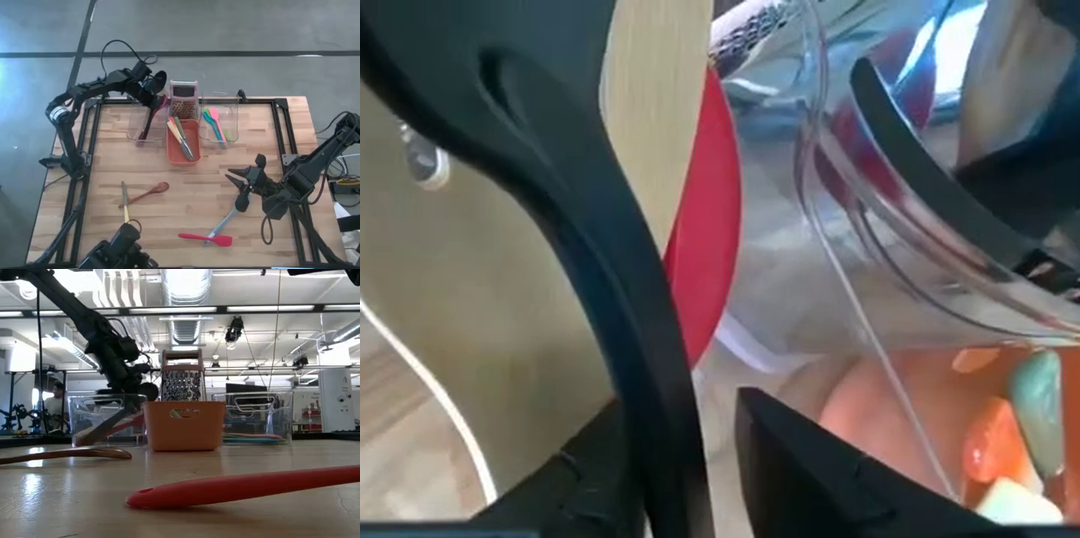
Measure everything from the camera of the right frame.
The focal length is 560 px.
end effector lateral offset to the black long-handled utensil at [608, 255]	0.6 inches to the left.
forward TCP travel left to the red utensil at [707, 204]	1.2 inches.
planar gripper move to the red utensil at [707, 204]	0.2 inches to the right, 1.4 inches up.
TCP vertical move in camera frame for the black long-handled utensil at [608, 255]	Up.
